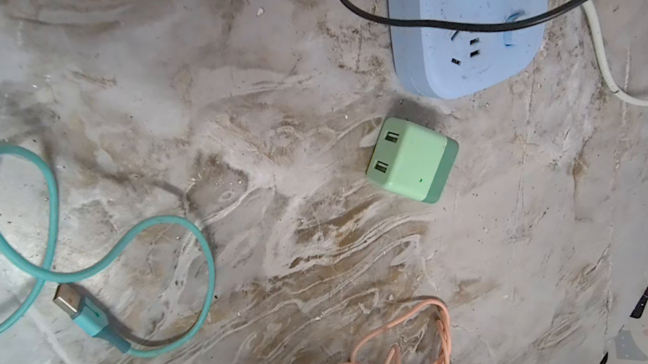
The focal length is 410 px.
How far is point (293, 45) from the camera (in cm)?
22.0
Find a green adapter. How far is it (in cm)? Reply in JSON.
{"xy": [413, 158], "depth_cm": 24.8}
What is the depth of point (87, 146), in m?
0.193
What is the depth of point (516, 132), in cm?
31.8
